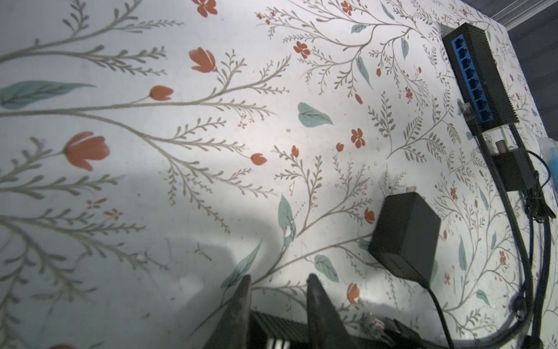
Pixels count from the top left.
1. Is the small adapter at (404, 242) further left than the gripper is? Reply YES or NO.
NO.
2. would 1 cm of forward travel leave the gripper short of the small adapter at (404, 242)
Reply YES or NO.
YES.
